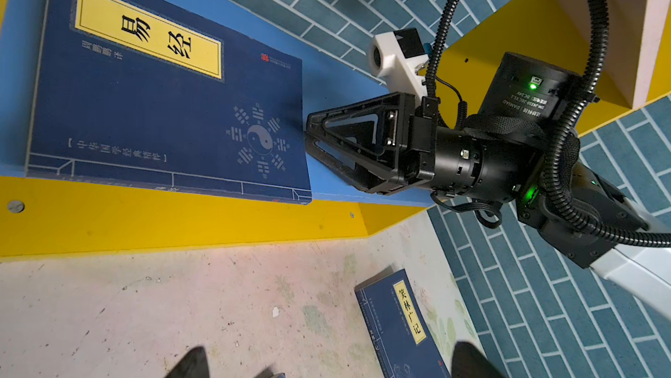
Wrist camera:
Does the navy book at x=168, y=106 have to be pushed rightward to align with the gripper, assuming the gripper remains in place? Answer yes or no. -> Yes
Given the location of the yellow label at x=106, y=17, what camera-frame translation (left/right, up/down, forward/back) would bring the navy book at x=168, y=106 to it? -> Left: 3.5 cm, up: 5.1 cm, back: 0.9 cm
